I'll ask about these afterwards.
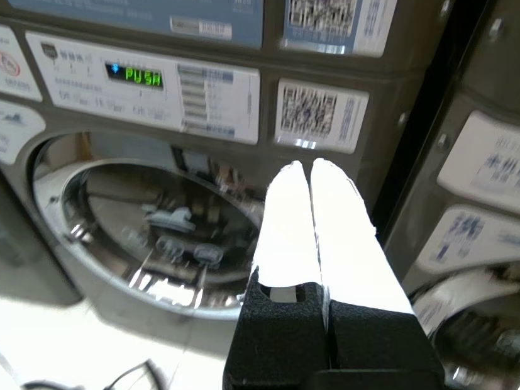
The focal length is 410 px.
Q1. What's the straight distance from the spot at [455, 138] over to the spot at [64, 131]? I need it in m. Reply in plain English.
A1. Just about 0.523 m.

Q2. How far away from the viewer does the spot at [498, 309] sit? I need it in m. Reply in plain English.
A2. 0.635 m, roughly.

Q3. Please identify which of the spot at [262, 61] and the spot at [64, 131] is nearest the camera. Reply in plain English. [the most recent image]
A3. The spot at [262, 61] is in front.

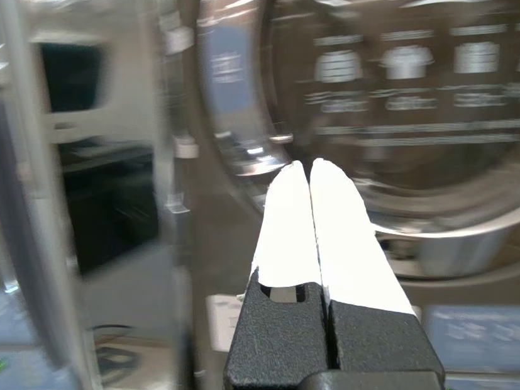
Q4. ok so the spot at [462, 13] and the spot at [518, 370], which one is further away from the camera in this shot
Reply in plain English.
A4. It's the spot at [518, 370].

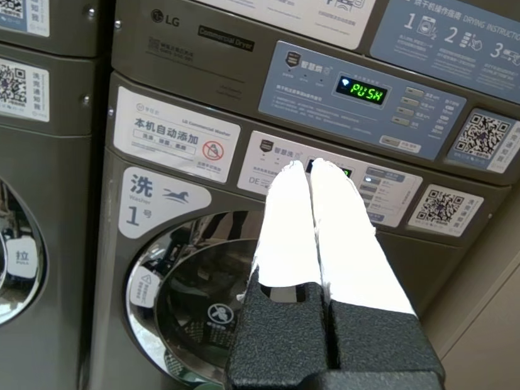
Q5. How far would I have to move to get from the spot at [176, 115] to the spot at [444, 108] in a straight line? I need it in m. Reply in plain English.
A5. approx 0.390 m

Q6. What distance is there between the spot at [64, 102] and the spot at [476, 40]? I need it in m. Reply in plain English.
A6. About 0.603 m, straight-line.

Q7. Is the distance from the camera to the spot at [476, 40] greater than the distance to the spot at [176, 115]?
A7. No.

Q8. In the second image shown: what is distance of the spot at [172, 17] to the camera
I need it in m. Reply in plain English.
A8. Close to 0.484 m.

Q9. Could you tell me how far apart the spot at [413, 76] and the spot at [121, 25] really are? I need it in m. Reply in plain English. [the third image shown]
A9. Around 0.407 m.

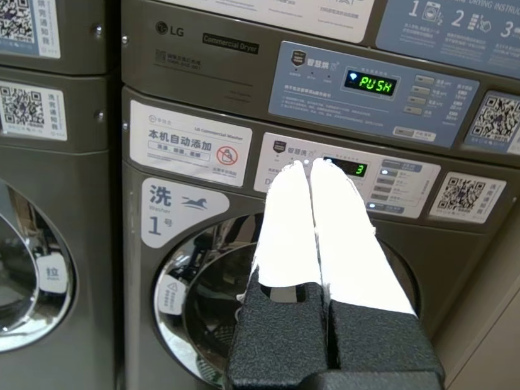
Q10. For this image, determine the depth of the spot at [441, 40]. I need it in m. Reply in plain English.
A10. Roughly 0.525 m from the viewpoint.

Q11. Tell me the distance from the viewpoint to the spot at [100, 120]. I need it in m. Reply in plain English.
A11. 0.684 m, roughly.

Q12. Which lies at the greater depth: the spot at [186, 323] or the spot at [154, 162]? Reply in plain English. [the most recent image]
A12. The spot at [186, 323] is the farther one.

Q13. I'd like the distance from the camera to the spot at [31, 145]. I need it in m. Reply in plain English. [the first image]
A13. 0.652 m.

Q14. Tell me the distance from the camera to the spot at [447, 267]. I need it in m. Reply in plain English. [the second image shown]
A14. Around 0.500 m.

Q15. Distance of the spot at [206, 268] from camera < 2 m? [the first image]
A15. Yes.

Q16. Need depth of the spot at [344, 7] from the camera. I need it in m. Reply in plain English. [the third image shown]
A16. I'd say 0.511 m.

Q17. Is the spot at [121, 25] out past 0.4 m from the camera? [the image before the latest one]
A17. Yes.

